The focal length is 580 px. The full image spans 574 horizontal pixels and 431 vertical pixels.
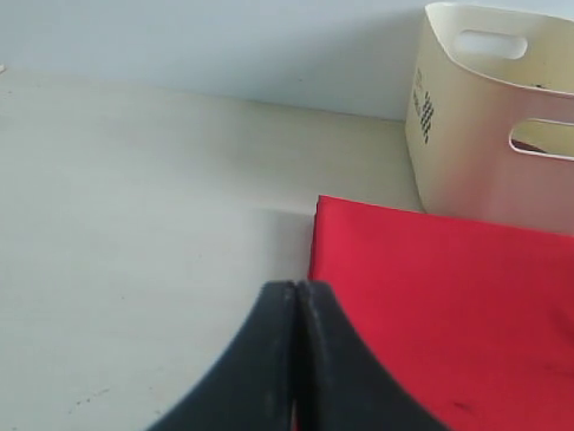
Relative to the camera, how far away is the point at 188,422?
71 mm

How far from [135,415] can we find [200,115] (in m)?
0.380

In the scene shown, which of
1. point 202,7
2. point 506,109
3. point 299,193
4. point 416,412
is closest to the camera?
point 416,412

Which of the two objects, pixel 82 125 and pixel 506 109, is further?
pixel 82 125

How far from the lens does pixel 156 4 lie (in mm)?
615

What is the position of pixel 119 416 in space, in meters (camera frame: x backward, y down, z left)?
(-0.322, 0.106, 0.088)

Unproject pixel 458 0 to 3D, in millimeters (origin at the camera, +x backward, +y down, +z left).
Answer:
(-582, -221, -176)

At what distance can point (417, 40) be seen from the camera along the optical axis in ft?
2.009

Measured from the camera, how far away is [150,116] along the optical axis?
0.618 m

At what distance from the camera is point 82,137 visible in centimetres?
56.5

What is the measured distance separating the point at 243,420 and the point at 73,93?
0.636 metres

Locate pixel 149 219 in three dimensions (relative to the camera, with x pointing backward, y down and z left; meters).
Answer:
(-0.469, 0.003, 0.110)

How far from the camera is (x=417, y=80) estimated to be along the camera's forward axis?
1.895 feet

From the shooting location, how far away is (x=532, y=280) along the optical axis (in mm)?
438

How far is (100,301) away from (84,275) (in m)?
0.029

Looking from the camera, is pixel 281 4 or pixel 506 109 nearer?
pixel 506 109

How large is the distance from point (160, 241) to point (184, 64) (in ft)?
0.936

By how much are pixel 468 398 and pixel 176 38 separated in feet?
1.565

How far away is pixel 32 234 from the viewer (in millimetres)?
438

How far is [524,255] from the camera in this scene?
458 millimetres

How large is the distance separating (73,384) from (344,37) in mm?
440

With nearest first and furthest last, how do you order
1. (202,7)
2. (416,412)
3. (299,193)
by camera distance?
(416,412) → (299,193) → (202,7)

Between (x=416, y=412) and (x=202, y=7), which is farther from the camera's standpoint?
(x=202, y=7)
